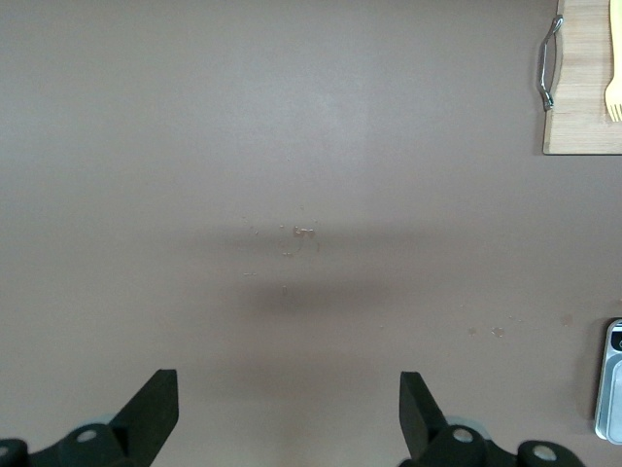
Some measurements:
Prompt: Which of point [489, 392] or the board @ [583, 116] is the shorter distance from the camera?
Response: board @ [583, 116]

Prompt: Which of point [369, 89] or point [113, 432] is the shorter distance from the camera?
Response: point [113, 432]

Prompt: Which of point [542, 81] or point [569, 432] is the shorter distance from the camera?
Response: point [542, 81]

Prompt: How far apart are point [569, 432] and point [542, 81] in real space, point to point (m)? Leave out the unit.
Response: 0.556

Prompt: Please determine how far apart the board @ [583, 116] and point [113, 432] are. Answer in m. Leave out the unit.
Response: 0.625

